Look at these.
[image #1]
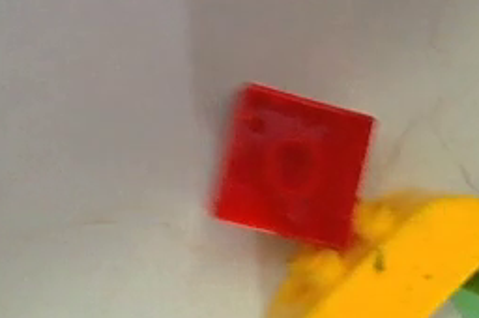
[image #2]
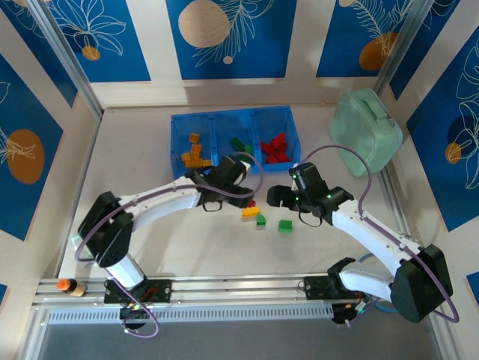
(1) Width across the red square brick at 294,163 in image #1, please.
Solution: 0.032 m
